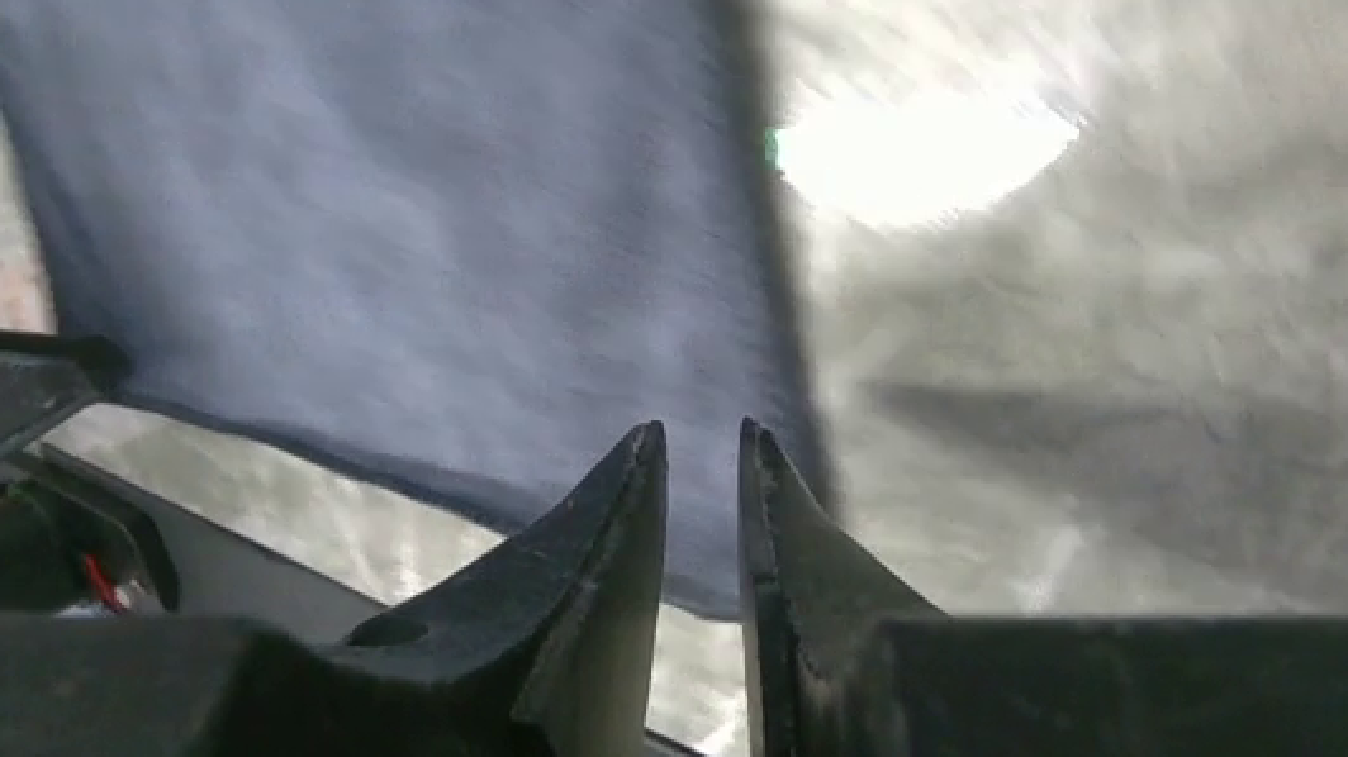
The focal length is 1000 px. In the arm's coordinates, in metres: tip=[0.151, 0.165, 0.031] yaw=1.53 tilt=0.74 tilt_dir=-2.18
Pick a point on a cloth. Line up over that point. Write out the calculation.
Cloth: pixel (356, 26)
Going straight down, the gripper lands at: (795, 380)
Gap right in the picture: about -0.107 m
Gap up in the picture: about 0.045 m
Picture right, in the arm's axes = (cos(yaw), sin(yaw)) = (cos(1.53), sin(1.53)) = (0.041, 0.999)
Picture up, in the arm's axes = (-sin(yaw), cos(yaw)) = (-0.999, 0.041)
Move = gap right * picture right + gap up * picture up = -0.107 * (0.041, 0.999) + 0.045 * (-0.999, 0.041) = (-0.049, -0.105) m
New position = tip + move = (0.151, 0.165) + (-0.049, -0.105) = (0.102, 0.060) m
Distance to move = sqrt((-0.049)^2 + (-0.105)^2) = 0.116 m
Lined up before the move (within 0.02 m)? 0.116 >= 0.02, so no
